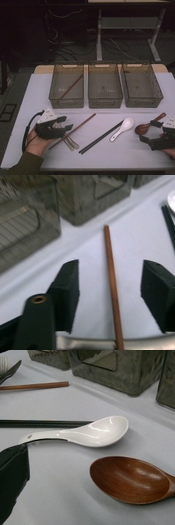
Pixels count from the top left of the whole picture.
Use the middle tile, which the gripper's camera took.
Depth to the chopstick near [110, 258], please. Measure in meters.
It's roughly 0.198 m from the lens.

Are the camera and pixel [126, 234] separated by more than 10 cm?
Yes

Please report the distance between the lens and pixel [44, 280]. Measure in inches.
Looks like 7.2 in.

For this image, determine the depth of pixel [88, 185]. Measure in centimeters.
Around 20.4 cm.

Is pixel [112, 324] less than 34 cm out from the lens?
Yes

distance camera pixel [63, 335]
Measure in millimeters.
146 mm or so.

